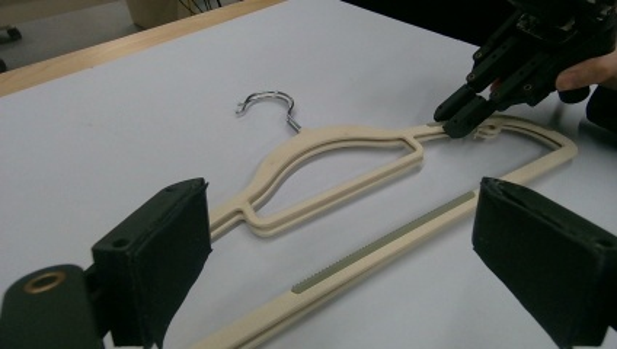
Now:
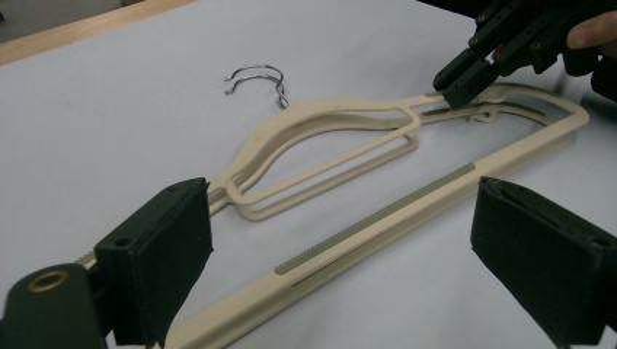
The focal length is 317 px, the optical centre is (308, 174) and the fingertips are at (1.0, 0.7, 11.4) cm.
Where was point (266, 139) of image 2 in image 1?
[279, 163]
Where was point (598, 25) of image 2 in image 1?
[584, 71]
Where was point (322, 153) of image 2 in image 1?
[331, 175]
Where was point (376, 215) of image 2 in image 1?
[386, 238]
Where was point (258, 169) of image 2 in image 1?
[271, 190]
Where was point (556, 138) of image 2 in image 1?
[548, 169]
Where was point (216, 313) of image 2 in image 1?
[235, 328]
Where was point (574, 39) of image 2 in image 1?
[562, 83]
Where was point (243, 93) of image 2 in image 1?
[254, 116]
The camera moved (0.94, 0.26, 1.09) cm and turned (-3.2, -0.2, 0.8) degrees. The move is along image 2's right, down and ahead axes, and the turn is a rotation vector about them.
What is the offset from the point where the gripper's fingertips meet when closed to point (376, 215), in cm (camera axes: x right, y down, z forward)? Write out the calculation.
Same point in image 1: (386, 238)
Lens distortion: small
Without the rotation = (386, 238) rotated by (3.2, 0.2, -0.8) degrees = (387, 219)
Parallax in x = 387 − 376 = 11 px
Pixels from centre = 387 − 308 = 79 px
Depth = (focal length × move right − pixels from centre × move ahead) ÷ parallax = (317 × 0.94 − 79 × 1.09) ÷ 11 = (297.98 − 86.11) ÷ 11 = 211.87 ÷ 11 = 19.3 cm
Right of the camera = (x − centre x) × depth ÷ focal length = (376 − 308) × 19.3 ÷ 317 = 4.1 cm
Down from the camera = (y − centre y) × depth ÷ focal length = (215 − 174) × 19.3 ÷ 317 = 2.5 cm
Offset = (right, down, depth) − fingertips = (4.1, 2.5, 19.3) − (1.0, 0.7, 11.4) = (3.1, 1.8, 7.9) cm
Would closing now pinch that exact spot? no
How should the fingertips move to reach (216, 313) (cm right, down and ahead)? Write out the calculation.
Same point in image 1: (235, 328)
Lens distortion: small
Without the rotation = (235, 328) rotated by (3.2, 0.2, -0.8) degrees = (240, 308)
Parallax in x = 240 − 216 = 24 px
Pixels from centre = 240 − 308 = -68 px
Depth = (focal length × move right − pixels from centre × move ahead) ÷ parallax = (317 × 0.94 − (-68) × 1.09) ÷ 24 = (297.98 − (-74.12)) ÷ 24 = 372.1 ÷ 24 = 15.5 cm
Right of the camera = (x − centre x) × depth ÷ focal length = (216 − 308) × 15.5 ÷ 317 = -4.5 cm
Down from the camera = (y − centre y) × depth ÷ focal length = (313 − 174) × 15.5 ÷ 317 = 6.8 cm
Offset = (right, down, depth) − fingertips = (-4.5, 6.8, 15.5) − (1.0, 0.7, 11.4) = (-5.5, 6.1, 4.1) cm
Would closing now pinch that exact spot? no
